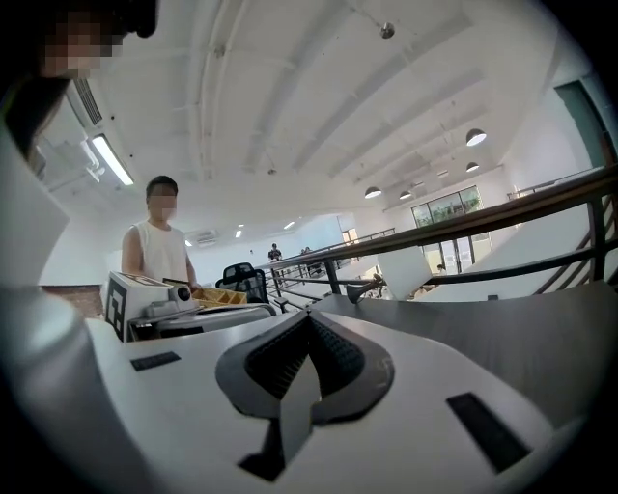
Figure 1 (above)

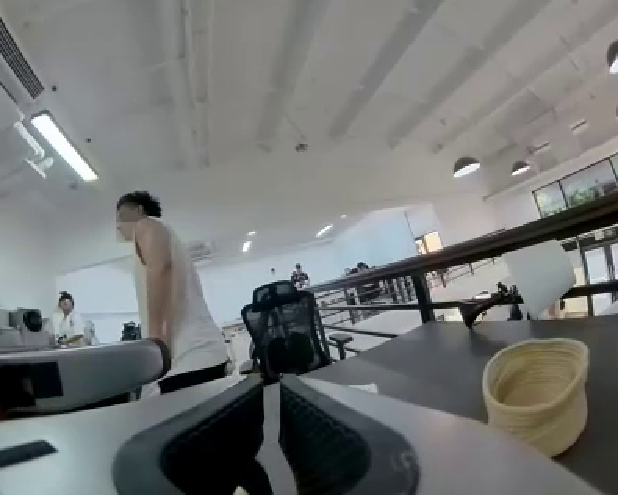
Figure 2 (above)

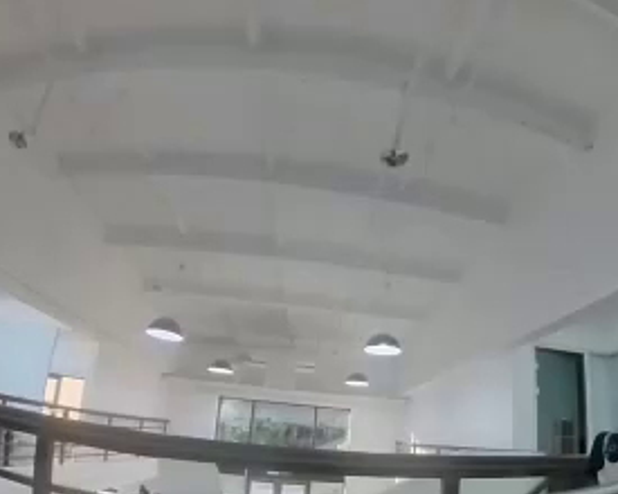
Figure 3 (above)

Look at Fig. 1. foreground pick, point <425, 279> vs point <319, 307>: point <425, 279>
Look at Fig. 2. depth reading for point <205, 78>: 2.09m
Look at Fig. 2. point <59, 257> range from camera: 2.40m
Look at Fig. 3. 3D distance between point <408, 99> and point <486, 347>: 2.75m
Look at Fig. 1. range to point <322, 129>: 2.86m
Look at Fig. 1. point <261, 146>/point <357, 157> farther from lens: point <357, 157>
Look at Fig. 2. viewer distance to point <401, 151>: 4.95m
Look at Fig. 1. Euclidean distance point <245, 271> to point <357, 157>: 4.29m
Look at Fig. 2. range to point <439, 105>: 3.75m
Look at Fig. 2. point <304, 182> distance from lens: 4.16m
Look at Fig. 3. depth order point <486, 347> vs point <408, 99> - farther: point <486, 347>
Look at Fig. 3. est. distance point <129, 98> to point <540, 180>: 3.93m
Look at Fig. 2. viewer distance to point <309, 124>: 3.67m
